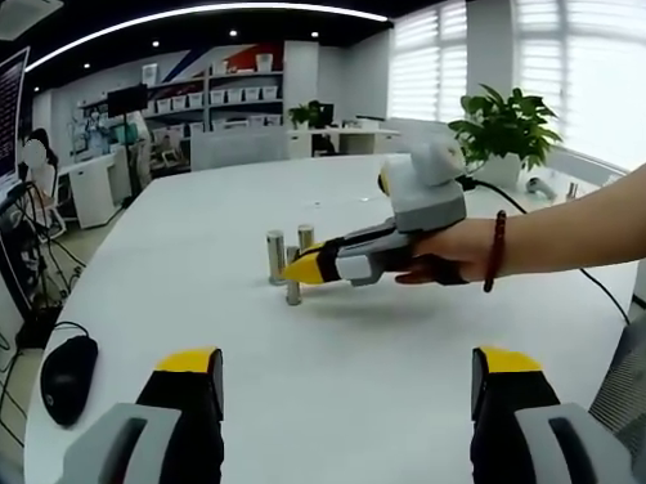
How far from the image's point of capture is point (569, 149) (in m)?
1.467

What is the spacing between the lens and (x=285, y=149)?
44.61 inches

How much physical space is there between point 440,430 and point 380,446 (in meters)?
0.047

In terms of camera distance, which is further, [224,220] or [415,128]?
[415,128]

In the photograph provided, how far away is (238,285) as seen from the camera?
12.91 inches

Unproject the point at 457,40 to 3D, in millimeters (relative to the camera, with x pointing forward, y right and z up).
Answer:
(2316, 1572, 2426)

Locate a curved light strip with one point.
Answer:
(211,8)

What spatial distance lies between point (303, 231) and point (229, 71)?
523.4 cm

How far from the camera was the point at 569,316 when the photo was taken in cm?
23.0

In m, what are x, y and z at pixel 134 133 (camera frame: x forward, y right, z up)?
(2.858, -2.613, 1.442)

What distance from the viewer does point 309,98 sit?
4727mm

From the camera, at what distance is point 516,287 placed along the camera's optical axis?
29.8 centimetres

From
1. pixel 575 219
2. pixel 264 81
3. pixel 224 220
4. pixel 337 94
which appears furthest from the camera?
pixel 337 94

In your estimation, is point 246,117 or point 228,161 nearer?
point 228,161

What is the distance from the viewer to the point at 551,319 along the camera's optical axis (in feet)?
0.764

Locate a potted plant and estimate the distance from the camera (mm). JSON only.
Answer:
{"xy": [507, 126], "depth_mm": 641}

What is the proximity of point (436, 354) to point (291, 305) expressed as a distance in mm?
161

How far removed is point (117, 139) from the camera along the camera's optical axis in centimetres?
275.1

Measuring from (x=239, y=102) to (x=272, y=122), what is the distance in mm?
730
